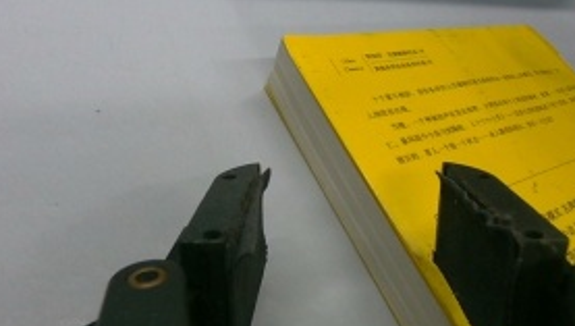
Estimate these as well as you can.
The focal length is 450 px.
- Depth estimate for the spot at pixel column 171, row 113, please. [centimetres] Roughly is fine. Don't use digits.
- fourteen centimetres
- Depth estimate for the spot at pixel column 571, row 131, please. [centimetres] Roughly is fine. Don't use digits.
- sixteen centimetres
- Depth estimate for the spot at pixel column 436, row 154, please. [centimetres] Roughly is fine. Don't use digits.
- thirteen centimetres
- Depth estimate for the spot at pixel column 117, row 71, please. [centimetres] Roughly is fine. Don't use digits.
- fifteen centimetres
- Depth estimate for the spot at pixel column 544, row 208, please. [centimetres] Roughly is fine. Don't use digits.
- thirteen centimetres
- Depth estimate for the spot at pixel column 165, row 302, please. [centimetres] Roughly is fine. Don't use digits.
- six centimetres
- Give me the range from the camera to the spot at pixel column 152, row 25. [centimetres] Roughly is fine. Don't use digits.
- sixteen centimetres
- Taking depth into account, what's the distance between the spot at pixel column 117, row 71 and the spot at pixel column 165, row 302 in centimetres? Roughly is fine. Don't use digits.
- ten centimetres
